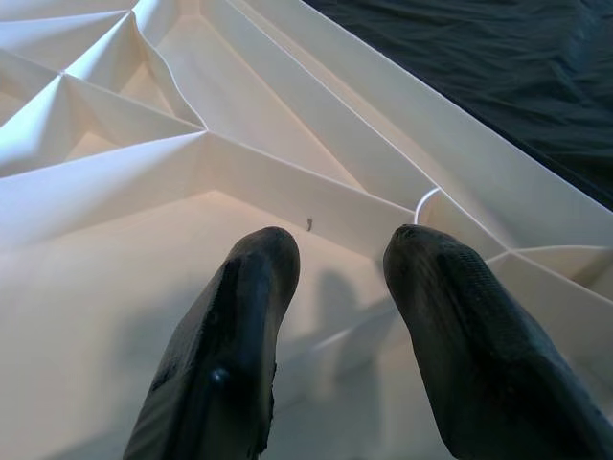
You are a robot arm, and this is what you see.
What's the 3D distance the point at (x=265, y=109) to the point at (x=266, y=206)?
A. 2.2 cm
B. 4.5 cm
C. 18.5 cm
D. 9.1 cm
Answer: D
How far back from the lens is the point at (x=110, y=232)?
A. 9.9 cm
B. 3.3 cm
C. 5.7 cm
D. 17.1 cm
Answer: D
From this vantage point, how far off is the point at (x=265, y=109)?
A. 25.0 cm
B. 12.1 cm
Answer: A
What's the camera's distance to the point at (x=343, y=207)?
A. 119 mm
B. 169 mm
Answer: B
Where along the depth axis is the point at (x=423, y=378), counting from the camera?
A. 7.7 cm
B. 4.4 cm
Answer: A
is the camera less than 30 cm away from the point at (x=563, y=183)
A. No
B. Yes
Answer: B
